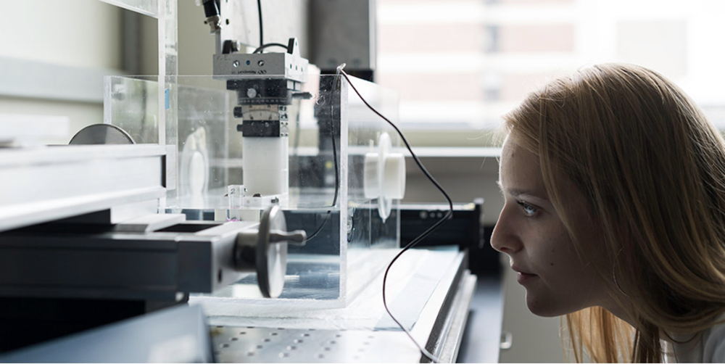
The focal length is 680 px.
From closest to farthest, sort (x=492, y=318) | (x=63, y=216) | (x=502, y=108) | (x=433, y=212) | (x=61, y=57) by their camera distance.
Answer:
(x=63, y=216)
(x=492, y=318)
(x=433, y=212)
(x=61, y=57)
(x=502, y=108)

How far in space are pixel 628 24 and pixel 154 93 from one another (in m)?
1.79

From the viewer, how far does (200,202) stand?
1.00 m

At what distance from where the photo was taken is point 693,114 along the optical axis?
32.8 inches

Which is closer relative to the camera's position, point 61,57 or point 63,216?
point 63,216

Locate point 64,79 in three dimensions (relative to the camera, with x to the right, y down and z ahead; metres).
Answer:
(-0.84, -0.29, 1.92)

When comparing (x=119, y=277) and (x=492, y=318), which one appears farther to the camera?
(x=492, y=318)

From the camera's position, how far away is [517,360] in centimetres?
218

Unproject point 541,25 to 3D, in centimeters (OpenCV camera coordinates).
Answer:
(61, -54, 235)

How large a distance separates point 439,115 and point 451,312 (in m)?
1.43

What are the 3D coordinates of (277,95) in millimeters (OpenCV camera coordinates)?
(-116, -118, 935)

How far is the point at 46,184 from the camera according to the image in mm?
461

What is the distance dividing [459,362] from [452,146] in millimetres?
1445

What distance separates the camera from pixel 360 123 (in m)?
1.08

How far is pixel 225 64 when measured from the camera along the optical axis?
935 mm

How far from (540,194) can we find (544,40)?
1.62 m

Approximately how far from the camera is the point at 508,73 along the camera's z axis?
2379 mm

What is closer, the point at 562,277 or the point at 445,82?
the point at 562,277

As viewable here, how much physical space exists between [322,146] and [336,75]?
0.34 ft

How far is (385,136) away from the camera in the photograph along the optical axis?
129cm

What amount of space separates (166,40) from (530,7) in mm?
1631

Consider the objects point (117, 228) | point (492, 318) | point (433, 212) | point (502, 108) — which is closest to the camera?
point (117, 228)

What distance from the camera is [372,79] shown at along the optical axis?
1686 mm
